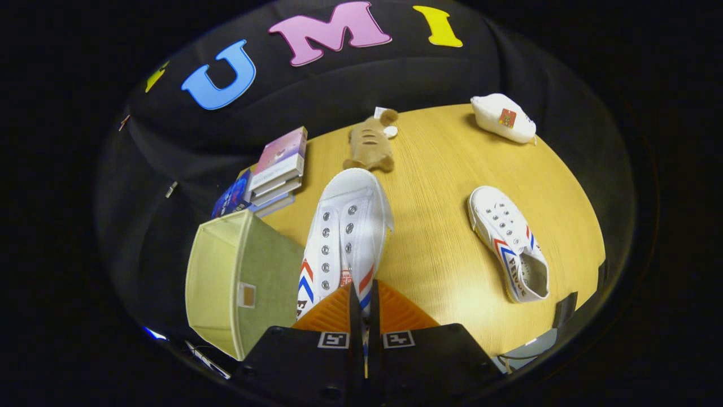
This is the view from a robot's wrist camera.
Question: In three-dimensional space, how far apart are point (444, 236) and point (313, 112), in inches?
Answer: Just about 25 in.

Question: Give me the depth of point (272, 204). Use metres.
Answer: 0.46 m.

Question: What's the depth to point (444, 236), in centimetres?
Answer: Depth: 29 cm.

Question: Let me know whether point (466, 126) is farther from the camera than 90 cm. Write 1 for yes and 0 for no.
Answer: 0

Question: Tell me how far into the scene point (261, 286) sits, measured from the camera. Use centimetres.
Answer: It's roughly 21 cm from the lens.

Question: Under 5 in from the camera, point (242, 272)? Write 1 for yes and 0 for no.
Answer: 0

